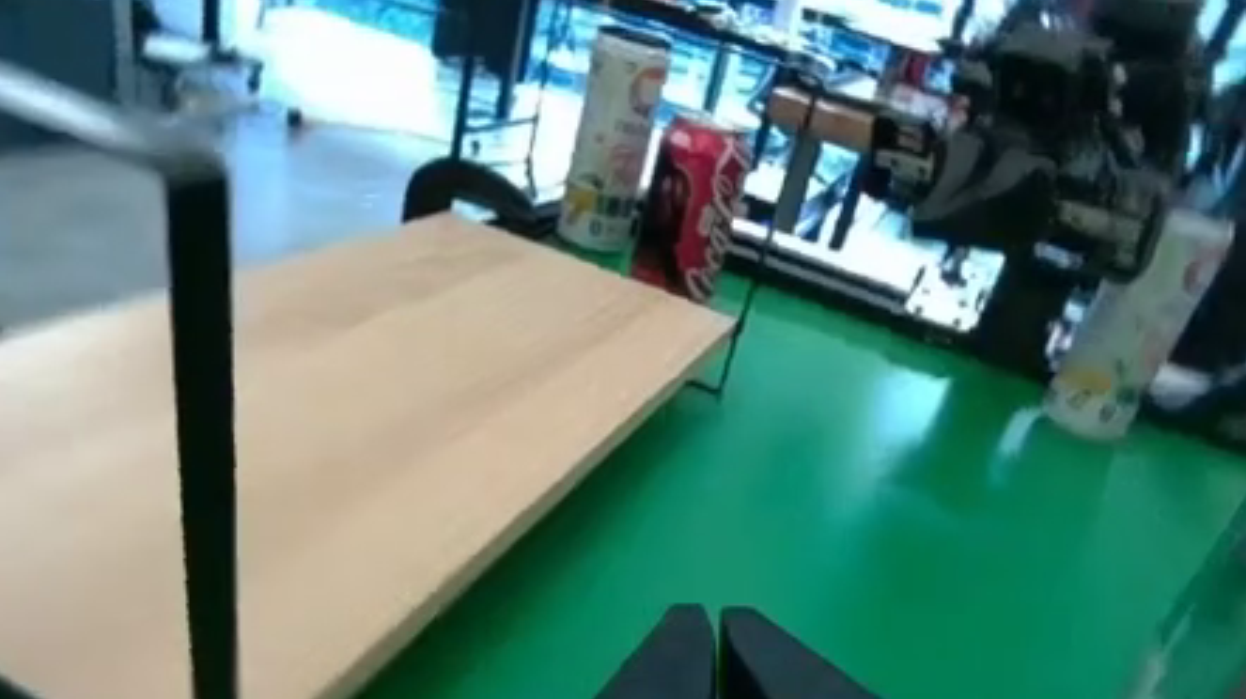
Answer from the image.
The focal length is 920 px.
**For the slowest grab of the white can near (1143,308), should the gripper parked at the right or left edge of the picture be used?**
left

**Sweeping the white can near (1143,308) away from the red Coca-Cola can near (706,153) means moving it which way in the image, left or right?**
right

